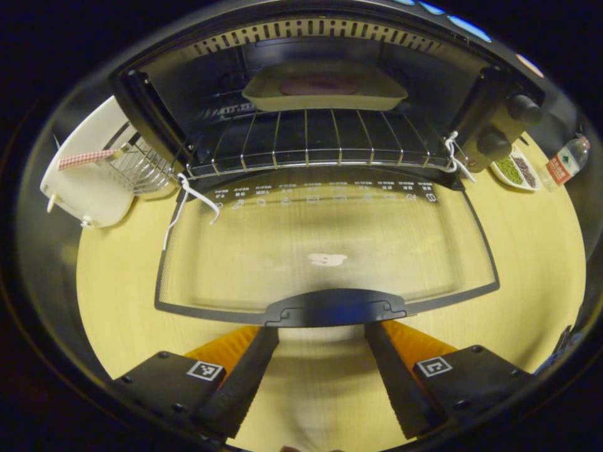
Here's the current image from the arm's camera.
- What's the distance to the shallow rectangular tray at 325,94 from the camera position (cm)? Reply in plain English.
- The distance between the lens and the shallow rectangular tray at 325,94 is 17 centimetres.
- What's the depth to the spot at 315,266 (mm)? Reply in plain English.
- Seen from the camera, the spot at 315,266 lies at a depth of 171 millimetres.
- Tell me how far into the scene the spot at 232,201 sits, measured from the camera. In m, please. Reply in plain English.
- The spot at 232,201 lies at roughly 0.21 metres from the camera.
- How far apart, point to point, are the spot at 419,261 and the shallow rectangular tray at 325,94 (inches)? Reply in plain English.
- Between the spot at 419,261 and the shallow rectangular tray at 325,94, the distance is 8 inches.
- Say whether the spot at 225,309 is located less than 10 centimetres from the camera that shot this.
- No.
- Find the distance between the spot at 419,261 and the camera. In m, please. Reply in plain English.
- The distance from the camera to the spot at 419,261 is 0.16 metres.
